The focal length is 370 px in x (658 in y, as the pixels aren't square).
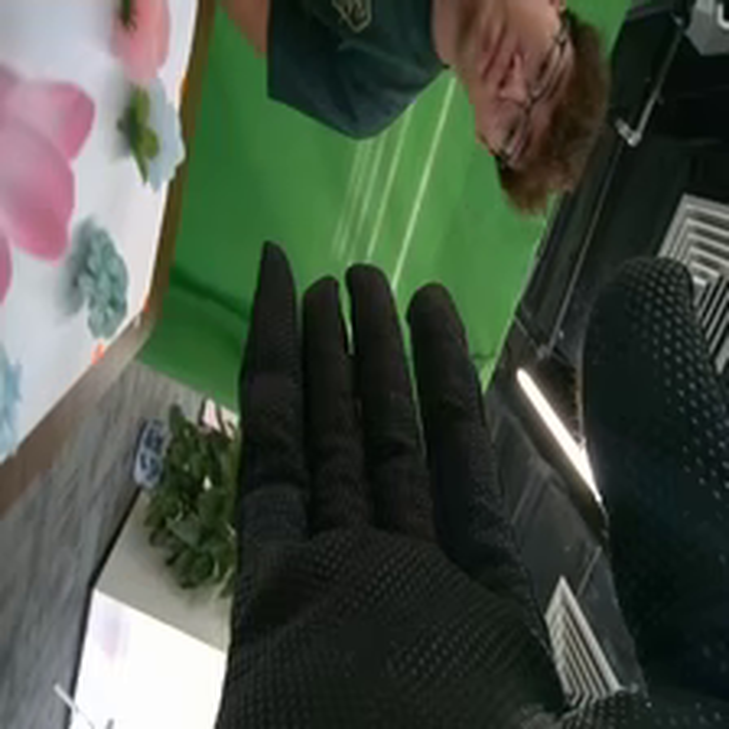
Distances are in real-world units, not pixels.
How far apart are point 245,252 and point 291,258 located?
0.158 metres

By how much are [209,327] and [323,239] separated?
451mm

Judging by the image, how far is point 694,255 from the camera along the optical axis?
1600 mm

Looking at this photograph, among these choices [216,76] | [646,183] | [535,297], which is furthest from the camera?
[535,297]

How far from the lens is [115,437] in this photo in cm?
216.8

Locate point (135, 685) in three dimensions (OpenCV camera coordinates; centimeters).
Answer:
(-149.4, 116.7, 233.8)

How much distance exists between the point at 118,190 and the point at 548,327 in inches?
88.97

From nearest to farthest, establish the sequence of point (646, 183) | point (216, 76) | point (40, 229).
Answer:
1. point (40, 229)
2. point (216, 76)
3. point (646, 183)

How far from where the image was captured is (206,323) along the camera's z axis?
1324mm

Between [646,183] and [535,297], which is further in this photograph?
[535,297]

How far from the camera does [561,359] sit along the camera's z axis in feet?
6.856

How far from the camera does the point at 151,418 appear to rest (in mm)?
2729

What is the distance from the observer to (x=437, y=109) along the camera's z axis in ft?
4.132

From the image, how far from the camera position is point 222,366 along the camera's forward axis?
1.350 metres

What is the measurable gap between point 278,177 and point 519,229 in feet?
2.826

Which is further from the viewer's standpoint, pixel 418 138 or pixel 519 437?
pixel 519 437

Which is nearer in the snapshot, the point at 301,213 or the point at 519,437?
the point at 301,213

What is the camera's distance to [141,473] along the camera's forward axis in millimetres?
2609

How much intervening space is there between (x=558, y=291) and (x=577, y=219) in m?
0.247

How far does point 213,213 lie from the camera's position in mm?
1256

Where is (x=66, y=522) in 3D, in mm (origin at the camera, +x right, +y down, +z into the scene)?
(-1515, 454, 1832)

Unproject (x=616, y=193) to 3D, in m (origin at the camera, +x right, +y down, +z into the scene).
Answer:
(1.317, -0.501, 1.930)

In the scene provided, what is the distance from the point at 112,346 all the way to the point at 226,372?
106.3 cm
